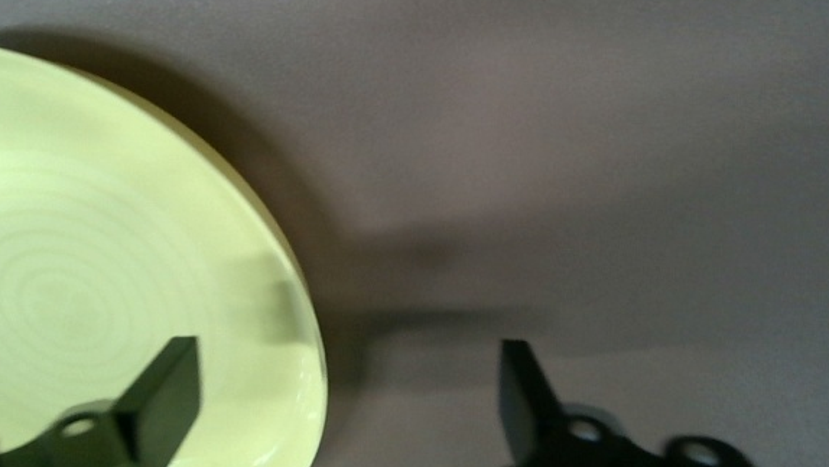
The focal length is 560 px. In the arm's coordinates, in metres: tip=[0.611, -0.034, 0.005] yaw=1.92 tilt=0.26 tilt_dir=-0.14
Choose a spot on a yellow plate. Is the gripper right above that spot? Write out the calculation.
Yellow plate: at (91, 232)
Where the gripper would land: (359, 342)
Error right in the picture ~ -0.076 m
Error up in the picture ~ 0.036 m
Picture right, in the arm's axes = (cos(yaw), sin(yaw)) = (cos(1.92), sin(1.92)) = (-0.342, 0.940)
Picture up, in the arm's axes = (-sin(yaw), cos(yaw)) = (-0.940, -0.342)
Move = error right * picture right + error up * picture up = -0.076 * (-0.342, 0.940) + 0.036 * (-0.940, -0.342) = (-0.008, -0.084) m
Target = tip + move = (0.611, -0.034) + (-0.008, -0.084) = (0.603, -0.118) m
Distance to move = sqrt((-0.008)**2 + (-0.084)**2) = 0.084 m
Lined up (within 0.02 m)? 0.084 >= 0.02, so no
